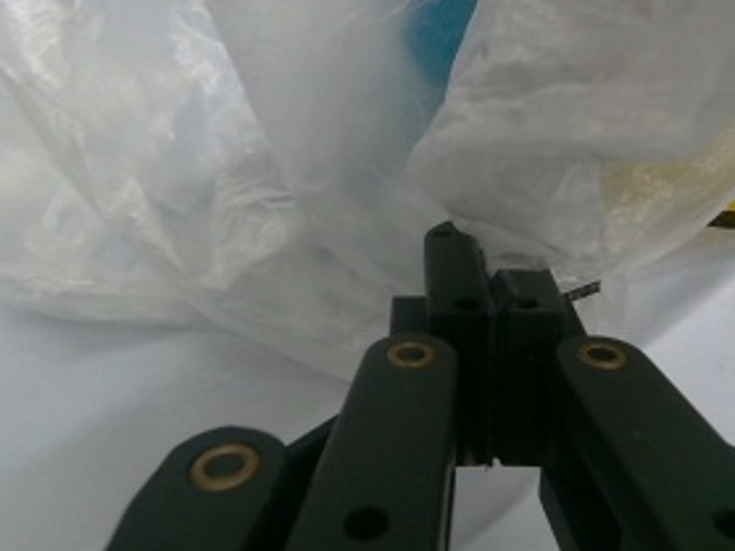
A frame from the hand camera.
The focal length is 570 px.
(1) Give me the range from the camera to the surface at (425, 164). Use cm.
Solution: 11.7 centimeters
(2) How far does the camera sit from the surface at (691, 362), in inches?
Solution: 5.1 inches
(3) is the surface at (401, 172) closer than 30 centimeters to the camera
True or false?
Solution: True
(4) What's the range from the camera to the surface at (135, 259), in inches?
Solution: 5.2 inches
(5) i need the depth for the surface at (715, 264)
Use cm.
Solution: 14.1 centimeters
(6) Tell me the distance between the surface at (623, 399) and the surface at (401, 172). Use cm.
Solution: 7.8 centimeters
